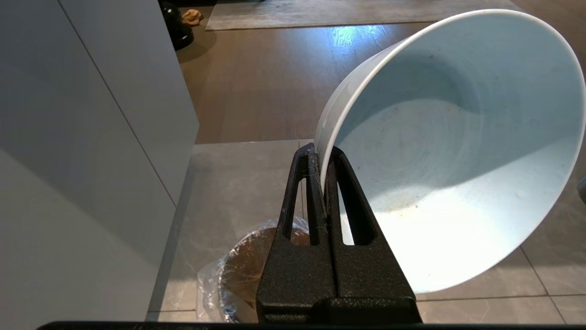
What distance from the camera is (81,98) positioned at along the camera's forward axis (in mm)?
453

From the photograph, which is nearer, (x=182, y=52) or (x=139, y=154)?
(x=139, y=154)

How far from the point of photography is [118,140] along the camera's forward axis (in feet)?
1.791

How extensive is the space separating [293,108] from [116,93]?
0.763 meters

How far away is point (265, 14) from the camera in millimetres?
1811

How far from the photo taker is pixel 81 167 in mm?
451

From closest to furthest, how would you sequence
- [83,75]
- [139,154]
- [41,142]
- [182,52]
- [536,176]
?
[536,176] < [41,142] < [83,75] < [139,154] < [182,52]

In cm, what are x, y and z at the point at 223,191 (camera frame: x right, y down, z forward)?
(-21.7, 7.1, 94.7)

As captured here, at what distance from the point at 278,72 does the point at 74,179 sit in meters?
1.097

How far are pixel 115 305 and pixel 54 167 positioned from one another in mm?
270

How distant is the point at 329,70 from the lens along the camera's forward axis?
1407 millimetres

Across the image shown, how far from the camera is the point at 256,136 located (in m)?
1.111

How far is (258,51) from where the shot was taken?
1.523 m

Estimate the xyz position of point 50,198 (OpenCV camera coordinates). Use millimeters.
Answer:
(-319, 38, 392)

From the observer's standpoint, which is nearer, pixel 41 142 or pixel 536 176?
pixel 536 176

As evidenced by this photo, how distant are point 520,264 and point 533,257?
47mm

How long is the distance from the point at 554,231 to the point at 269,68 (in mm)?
1222

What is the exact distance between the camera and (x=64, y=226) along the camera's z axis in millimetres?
414

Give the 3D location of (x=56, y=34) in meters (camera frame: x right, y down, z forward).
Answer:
(-0.325, -0.187, 0.412)

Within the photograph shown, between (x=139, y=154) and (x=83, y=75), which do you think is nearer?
(x=83, y=75)

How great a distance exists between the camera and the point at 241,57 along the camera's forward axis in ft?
4.861

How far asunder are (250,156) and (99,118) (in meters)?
0.577

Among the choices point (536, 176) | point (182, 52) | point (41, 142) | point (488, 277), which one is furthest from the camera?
point (182, 52)
